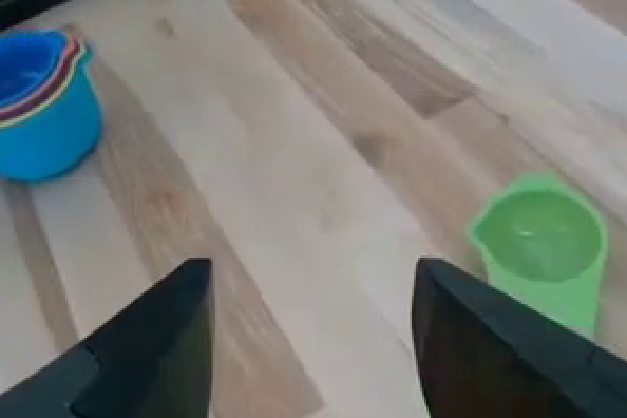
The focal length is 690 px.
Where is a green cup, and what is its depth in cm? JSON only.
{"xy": [535, 233], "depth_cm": 31.2}
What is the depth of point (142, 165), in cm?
41.6
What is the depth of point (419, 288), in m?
0.104
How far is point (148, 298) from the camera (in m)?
0.090
